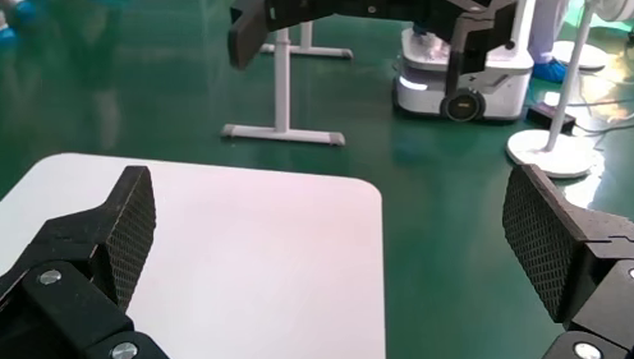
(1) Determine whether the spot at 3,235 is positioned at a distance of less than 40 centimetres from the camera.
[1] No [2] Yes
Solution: [1]
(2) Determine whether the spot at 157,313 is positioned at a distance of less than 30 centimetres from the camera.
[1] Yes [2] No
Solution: [2]
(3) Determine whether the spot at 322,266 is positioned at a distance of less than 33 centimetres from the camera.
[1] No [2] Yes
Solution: [1]
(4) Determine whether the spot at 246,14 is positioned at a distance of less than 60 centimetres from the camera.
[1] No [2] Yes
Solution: [2]
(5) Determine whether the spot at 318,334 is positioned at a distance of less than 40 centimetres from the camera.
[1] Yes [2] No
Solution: [2]
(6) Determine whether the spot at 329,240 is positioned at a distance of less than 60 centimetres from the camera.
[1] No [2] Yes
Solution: [1]
